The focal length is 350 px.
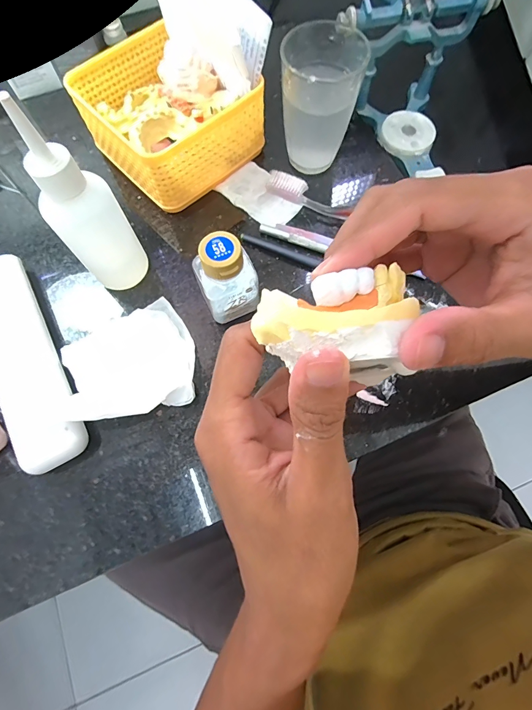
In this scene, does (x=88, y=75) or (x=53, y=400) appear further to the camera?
(x=88, y=75)

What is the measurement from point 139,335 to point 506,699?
0.318m

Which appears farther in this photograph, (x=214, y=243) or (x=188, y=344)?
(x=188, y=344)

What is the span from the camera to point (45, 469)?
244 mm

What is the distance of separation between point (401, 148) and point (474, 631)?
0.420 m

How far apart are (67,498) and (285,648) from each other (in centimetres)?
18.4

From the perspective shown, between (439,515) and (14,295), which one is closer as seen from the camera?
(14,295)

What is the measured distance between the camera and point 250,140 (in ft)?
1.067

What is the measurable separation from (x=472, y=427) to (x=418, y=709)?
0.407 m

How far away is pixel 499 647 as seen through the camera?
0.694 feet

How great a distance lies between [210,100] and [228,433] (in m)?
0.340

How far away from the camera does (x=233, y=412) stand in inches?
5.42

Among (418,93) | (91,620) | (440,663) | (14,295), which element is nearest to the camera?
(440,663)

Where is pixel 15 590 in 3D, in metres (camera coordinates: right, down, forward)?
(-0.167, 0.156, 0.229)

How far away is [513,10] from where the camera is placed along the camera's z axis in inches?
15.41

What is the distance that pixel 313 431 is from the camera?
0.119 meters

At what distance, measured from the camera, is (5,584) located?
23.0cm

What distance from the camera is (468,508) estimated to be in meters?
0.427

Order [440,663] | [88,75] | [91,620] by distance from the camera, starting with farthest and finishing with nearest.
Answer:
[91,620] → [88,75] → [440,663]

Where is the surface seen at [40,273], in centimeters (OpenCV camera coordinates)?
(-20.1, -7.2, 30.7)

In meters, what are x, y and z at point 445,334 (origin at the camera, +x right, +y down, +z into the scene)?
(0.060, -0.007, 0.115)

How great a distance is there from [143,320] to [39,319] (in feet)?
0.266

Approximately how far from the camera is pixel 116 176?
34.4 centimetres
